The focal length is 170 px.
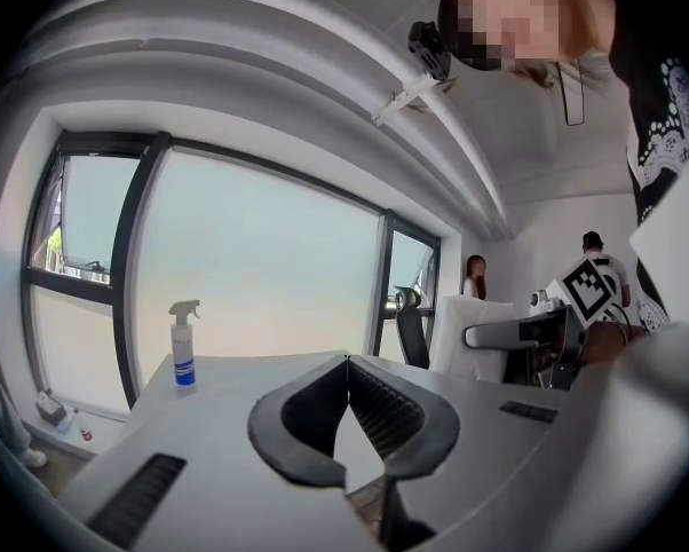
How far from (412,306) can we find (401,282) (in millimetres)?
675

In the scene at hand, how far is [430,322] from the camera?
171.9 centimetres

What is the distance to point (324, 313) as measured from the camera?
1.154 m

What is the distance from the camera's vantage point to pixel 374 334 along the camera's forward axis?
4.279 ft

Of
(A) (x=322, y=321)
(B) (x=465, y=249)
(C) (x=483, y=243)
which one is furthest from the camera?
(C) (x=483, y=243)

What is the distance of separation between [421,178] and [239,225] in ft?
4.126

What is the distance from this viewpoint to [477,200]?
1.159 meters

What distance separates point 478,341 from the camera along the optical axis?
15.0cm

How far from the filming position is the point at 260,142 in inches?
26.34

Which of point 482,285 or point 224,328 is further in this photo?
point 482,285

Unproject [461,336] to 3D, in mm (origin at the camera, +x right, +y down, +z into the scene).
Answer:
(132, 69, 167)

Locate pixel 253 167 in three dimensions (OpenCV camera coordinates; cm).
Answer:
(-52.3, -61.4, 82.2)

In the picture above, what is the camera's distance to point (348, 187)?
1.045 meters

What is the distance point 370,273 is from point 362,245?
0.227 metres

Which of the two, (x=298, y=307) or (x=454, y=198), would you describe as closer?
(x=298, y=307)

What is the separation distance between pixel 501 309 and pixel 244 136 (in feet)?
3.519

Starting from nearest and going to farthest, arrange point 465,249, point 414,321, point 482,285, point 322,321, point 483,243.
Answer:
point 414,321, point 322,321, point 482,285, point 465,249, point 483,243

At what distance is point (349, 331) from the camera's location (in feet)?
4.177

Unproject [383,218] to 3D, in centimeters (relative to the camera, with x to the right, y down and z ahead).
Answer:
(31.8, -46.8, 132.9)

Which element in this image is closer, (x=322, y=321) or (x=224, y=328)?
(x=224, y=328)

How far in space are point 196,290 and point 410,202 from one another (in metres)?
1.421

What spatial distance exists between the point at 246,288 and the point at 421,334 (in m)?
1.127

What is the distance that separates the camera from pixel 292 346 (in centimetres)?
104.4
